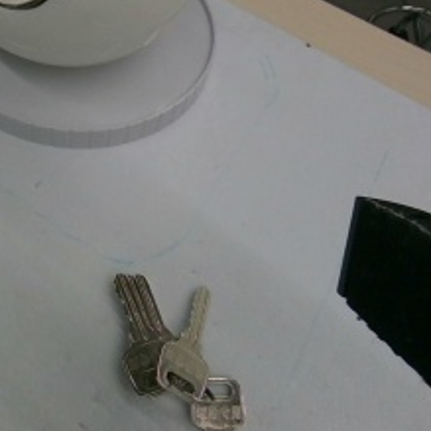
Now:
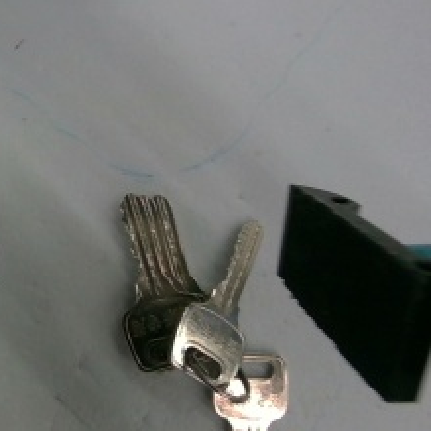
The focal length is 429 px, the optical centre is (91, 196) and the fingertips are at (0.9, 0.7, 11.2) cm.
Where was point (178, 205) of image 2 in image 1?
[151, 280]
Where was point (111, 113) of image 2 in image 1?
[101, 223]
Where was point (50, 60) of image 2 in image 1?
[59, 192]
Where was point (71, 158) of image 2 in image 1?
[77, 254]
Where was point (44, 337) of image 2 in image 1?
[68, 379]
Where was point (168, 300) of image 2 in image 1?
[152, 342]
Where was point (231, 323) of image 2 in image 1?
[196, 355]
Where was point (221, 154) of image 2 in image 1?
[177, 245]
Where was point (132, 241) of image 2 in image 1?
[124, 305]
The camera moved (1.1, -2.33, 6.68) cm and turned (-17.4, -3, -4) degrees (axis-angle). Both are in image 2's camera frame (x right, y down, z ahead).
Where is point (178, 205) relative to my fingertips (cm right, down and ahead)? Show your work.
Match in image 1: (151, 280)
Lens distortion: small
Corrected for the turn = (151, 280) rotated by (17.4, 3, 4) degrees = (172, 153)
Shift in y = 153 - 205 = -52 px
Pixels from centre = 153 - 196 = -43 px
Depth = (focal length * move down - pixels from centre * move ahead) / shift = (429 * (-2.33) - (-43) * 6.68) / (-52) = (-999.57 - (-287.24)) / (-52) = -712.33 / (-52) = 13.7 cm
Right of the camera = (x - centre x) * depth / focal length = (178 - 91) * 13.7 / 429 = 2.8 cm
Down from the camera = (y - centre y) * depth / focal length = (205 - 196) * 13.7 / 429 = 0.3 cm
From the fingertips = (right, down, depth) - fingertips = (2.8, 0.3, 13.7) - (0.9, 0.7, 11.2) = (1.9, -0.4, 2.5) cm
If I closed now, would that point be between the fingertips? no
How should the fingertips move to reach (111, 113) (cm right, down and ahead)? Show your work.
Match in image 1: (101, 223)
Lens distortion: small
Corrected for the turn = (101, 223) rotated by (17.4, 3, 4) degrees = (127, 92)
Shift in y = 92 - 113 = -21 px
Pixels from centre = 92 - 196 = -104 px
Depth = (focal length * move down - pixels from centre * move ahead) / shift = (429 * (-2.33) - (-104) * 6.68) / (-21) = (-999.57 - (-694.72)) / (-21) = -304.85 / (-21) = 14.5 cm
Right of the camera = (x - centre x) * depth / focal length = (111 - 91) * 14.5 / 429 = 0.7 cm
Down from the camera = (y - centre y) * depth / focal length = (113 - 196) * 14.5 / 429 = -2.8 cm
From the fingertips = (right, down, depth) - fingertips = (0.7, -2.8, 14.5) - (0.9, 0.7, 11.2) = (-0.2, -3.5, 3.3) cm
If I closed now, would that point be between the fingertips? no
